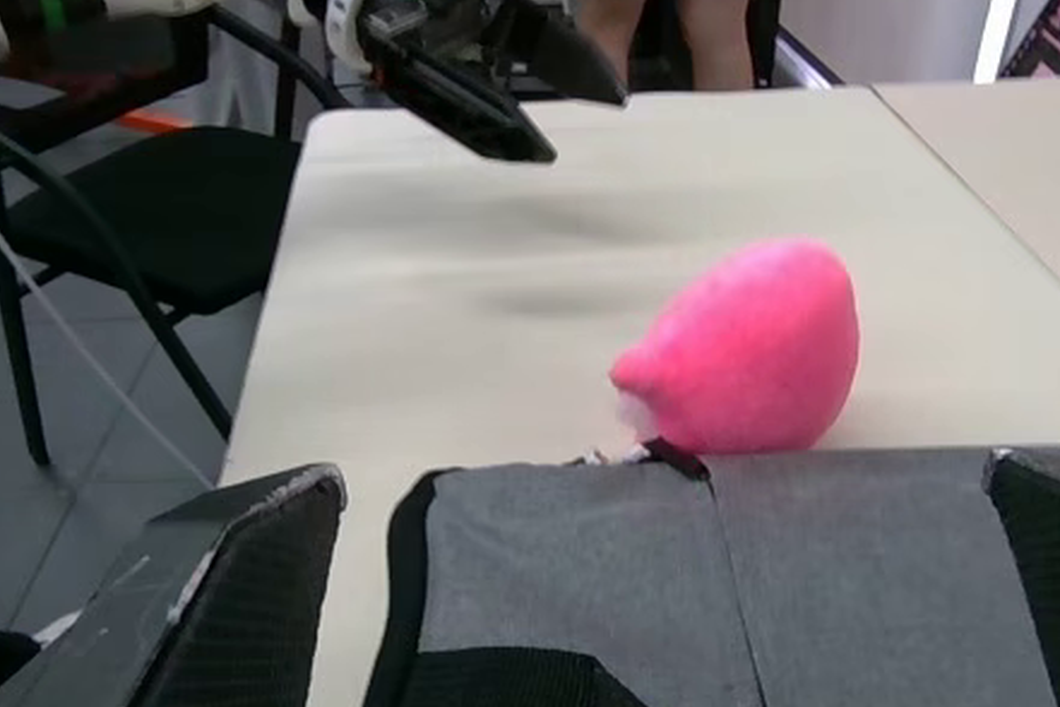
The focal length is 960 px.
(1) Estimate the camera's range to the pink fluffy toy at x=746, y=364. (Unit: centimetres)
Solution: 30.3 cm.
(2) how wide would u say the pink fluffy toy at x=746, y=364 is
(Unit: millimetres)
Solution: 77 mm.
